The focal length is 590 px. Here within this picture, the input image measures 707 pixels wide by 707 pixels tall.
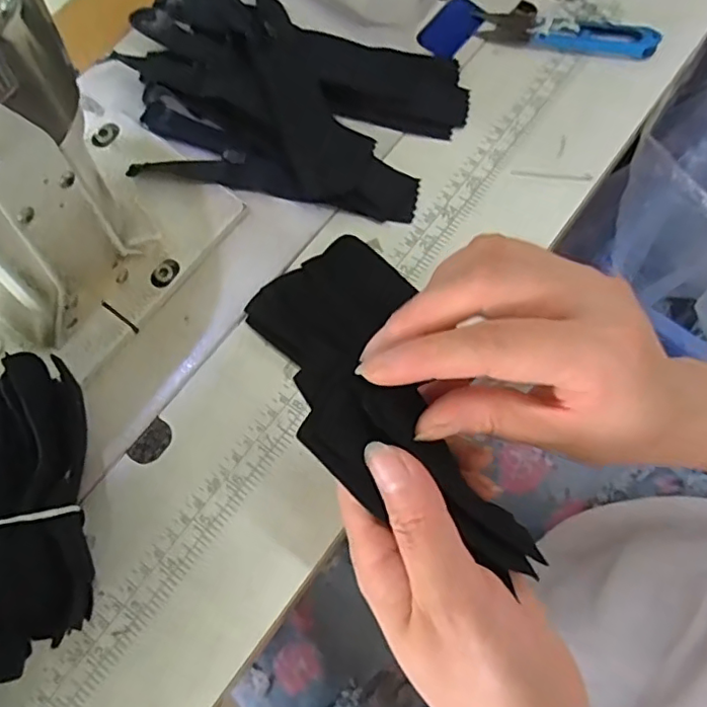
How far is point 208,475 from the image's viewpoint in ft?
0.97

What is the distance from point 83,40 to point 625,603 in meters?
0.49

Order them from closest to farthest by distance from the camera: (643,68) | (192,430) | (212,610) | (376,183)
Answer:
(212,610), (192,430), (376,183), (643,68)

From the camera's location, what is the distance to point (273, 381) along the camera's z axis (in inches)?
12.44

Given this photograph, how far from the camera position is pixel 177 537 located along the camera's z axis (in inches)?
11.18

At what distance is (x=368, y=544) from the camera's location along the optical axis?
215mm

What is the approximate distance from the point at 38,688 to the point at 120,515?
0.09 meters

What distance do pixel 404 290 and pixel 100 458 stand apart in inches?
7.35

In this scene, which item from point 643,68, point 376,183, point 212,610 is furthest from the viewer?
point 643,68

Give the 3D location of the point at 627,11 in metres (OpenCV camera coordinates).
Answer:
(0.182, -0.228, 0.417)

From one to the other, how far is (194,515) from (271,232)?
6.58 inches

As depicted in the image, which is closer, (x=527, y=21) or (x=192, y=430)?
(x=192, y=430)

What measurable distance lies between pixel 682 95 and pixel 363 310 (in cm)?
30.0

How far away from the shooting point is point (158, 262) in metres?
0.32

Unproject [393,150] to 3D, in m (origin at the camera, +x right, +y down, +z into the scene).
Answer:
(0.024, -0.125, 0.371)

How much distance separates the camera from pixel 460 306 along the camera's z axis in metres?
0.21

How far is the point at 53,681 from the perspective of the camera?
0.851 feet

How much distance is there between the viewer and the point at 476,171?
1.206ft

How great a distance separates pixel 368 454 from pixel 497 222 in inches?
8.07

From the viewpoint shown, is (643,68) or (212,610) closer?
(212,610)

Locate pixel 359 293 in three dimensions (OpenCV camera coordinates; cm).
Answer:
(0.3, -3.3, 32.7)

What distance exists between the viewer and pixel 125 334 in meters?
0.31

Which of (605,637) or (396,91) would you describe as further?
(396,91)
